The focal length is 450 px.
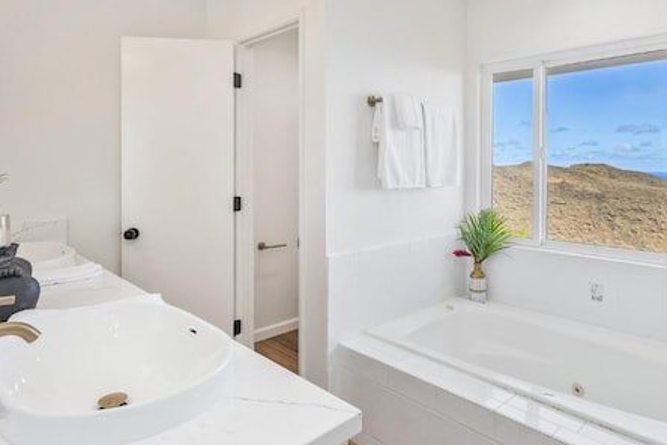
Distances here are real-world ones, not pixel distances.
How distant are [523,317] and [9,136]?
9.50 ft

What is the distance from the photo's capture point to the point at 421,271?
275cm

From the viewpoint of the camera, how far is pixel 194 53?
2.74m

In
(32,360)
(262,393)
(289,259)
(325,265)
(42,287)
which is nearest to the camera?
(262,393)

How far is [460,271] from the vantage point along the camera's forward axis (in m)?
3.03

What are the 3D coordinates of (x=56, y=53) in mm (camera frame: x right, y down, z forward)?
(-1440, -885, 2507)

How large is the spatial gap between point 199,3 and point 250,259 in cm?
169

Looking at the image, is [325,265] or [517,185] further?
[517,185]

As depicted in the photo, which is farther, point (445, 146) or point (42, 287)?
point (445, 146)

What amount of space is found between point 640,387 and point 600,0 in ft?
6.59

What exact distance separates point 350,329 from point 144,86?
1.79 meters

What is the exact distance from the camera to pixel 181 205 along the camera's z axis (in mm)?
2749

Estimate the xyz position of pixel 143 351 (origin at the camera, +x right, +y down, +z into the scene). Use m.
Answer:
(-0.49, 0.34, 1.23)

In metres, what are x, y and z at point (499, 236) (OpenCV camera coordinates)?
(1.07, 0.09, 2.81)

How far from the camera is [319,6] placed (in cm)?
221

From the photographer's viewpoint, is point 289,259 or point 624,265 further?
point 289,259

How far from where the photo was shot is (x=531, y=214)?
2.77 meters

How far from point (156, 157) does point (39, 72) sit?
26.4 inches

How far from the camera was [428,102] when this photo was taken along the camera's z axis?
2.68 m

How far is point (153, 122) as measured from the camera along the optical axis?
269 centimetres

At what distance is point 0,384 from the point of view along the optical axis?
2.78 ft

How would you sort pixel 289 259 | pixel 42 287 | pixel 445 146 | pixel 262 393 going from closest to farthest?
pixel 262 393, pixel 42 287, pixel 445 146, pixel 289 259

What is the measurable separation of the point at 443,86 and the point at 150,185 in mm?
1875
